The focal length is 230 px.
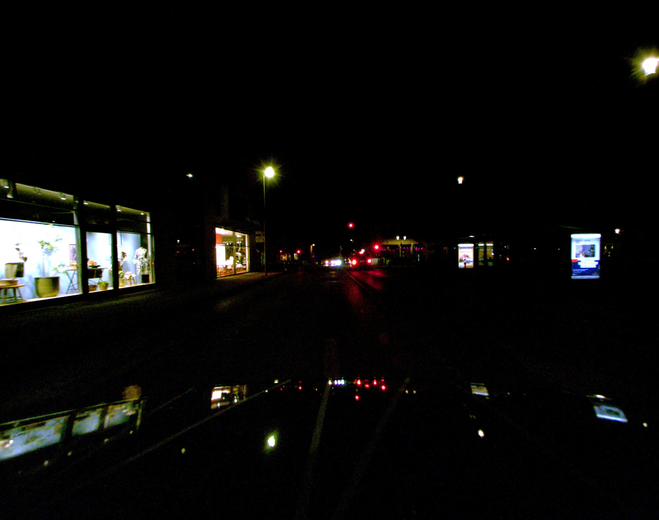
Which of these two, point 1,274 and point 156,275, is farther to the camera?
point 156,275

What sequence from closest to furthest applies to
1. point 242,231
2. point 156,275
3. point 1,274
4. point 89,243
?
point 1,274 → point 89,243 → point 156,275 → point 242,231

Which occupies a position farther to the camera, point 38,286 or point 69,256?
point 69,256

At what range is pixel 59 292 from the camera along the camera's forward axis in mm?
7627

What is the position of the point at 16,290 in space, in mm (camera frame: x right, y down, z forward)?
(-8508, 765, 6266)

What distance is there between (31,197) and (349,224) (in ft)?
97.6

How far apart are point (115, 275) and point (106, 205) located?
2593 mm

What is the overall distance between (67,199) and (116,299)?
12.4 ft

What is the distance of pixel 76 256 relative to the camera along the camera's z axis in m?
8.11

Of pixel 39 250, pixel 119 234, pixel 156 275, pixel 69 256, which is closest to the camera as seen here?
pixel 39 250

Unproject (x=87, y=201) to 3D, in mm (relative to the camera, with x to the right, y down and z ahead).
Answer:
(-8175, -2062, 7765)

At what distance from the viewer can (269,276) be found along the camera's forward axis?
19062 mm

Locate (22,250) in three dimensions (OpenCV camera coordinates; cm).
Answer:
(-908, -34, 682)

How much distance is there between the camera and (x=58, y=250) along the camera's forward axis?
7690 millimetres

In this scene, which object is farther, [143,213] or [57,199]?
[143,213]

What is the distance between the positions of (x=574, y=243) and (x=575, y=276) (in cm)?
135

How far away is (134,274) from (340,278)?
464 inches

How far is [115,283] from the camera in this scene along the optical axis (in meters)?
8.70

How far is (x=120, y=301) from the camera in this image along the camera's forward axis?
8.54 m

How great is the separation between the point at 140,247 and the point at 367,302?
11.3 metres

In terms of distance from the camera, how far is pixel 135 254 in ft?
33.2

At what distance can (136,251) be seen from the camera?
10.6m

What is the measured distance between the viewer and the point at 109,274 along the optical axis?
8.59 meters
